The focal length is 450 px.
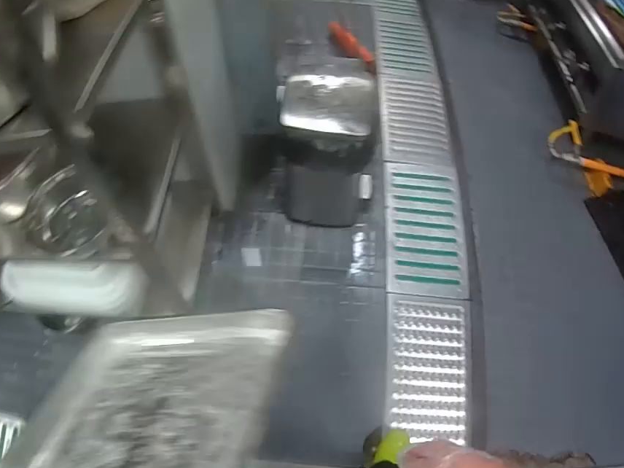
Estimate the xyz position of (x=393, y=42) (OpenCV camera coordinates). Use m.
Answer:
(0.403, -0.949, 2.030)

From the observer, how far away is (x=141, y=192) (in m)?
1.371

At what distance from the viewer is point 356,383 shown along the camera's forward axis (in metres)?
1.314

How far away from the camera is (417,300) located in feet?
4.738

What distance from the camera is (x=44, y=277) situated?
3.205 feet

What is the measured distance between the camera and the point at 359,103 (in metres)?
1.213

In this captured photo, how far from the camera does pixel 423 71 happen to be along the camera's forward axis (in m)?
1.849

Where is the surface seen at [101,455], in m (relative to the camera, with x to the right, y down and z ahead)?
(-0.286, 0.291, 0.504)

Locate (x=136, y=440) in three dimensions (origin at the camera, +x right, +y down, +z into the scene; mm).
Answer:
(-238, 273, 524)

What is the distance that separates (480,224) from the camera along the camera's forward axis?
5.274 ft

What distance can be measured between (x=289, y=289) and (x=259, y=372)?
889mm

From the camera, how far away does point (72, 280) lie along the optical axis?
0.985 m

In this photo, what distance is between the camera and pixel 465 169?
1.700m
